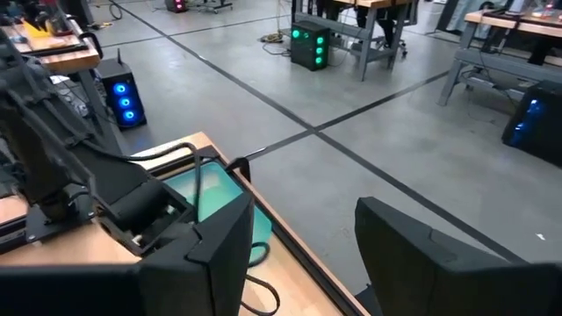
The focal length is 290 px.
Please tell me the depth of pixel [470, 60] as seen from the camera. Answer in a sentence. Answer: The camera sees pixel [470, 60] at a depth of 2.53 meters.
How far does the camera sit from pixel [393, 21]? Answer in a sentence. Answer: Pixel [393, 21] is at a depth of 3.30 meters.
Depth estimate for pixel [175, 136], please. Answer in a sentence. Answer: In camera coordinates, pixel [175, 136] has a depth of 2.41 meters.
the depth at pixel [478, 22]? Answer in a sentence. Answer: From the viewpoint of this photo, pixel [478, 22] is 2.33 meters away.
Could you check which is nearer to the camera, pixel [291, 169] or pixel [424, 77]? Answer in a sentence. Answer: Of pixel [291, 169] and pixel [424, 77], nearest the camera position is pixel [291, 169].
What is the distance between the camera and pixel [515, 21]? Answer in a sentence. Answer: The distance from the camera to pixel [515, 21] is 2.11 meters.
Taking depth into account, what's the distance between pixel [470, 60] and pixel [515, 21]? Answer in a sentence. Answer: The segment joining pixel [470, 60] and pixel [515, 21] has a length of 0.45 meters.
